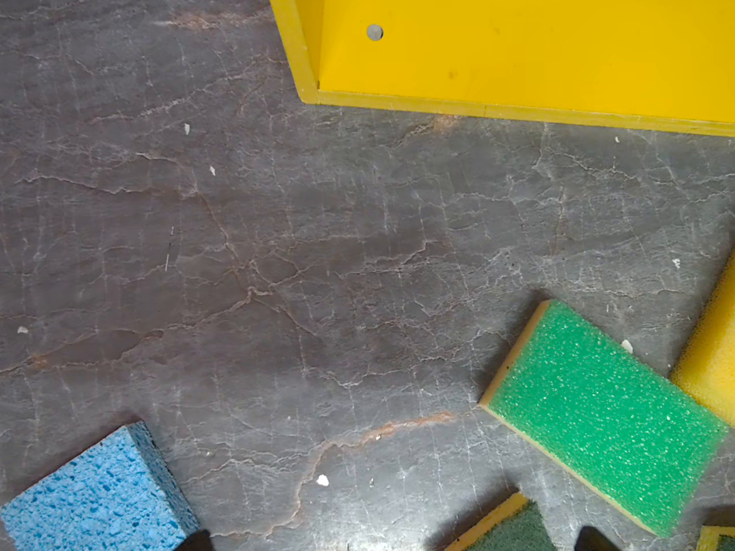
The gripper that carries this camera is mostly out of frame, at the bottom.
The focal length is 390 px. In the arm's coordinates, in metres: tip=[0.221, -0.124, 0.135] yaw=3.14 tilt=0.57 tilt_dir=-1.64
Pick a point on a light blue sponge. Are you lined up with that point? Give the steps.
Light blue sponge: pixel (97, 525)
Going straight down, the gripper lands at: (383, 449)
Offset right in the image ≈ -0.148 m
Offset up in the image ≈ -0.031 m
Image right, in the arm's axes = (cos(yaw), sin(yaw)) = (cos(3.14), sin(3.14)) = (-1.000, 0.002)
Image up, in the arm's axes = (-sin(yaw), cos(yaw)) = (-0.002, -1.000)
Move = offset right × image right + offset up × image up = -0.148 × (-1.000, 0.002) + (-0.031) × (-0.002, -1.000) = (0.148, 0.031) m
Goal = tip + move = (0.221, -0.124) + (0.148, 0.031) = (0.369, -0.093) m
Length of the move = √(0.148² + 0.031²) = 0.151 m
Lined up (within 0.02 m)? 0.151 ≥ 0.02, so no
